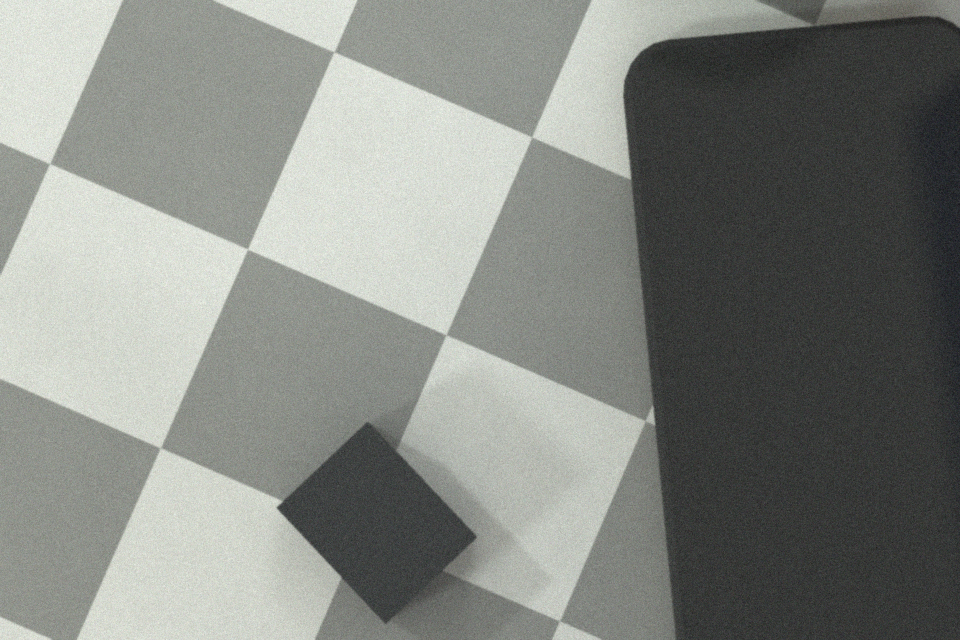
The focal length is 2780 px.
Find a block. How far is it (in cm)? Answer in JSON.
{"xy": [376, 522], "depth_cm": 56.8}
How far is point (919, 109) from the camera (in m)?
0.58
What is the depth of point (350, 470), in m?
0.57
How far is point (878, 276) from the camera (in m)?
0.58
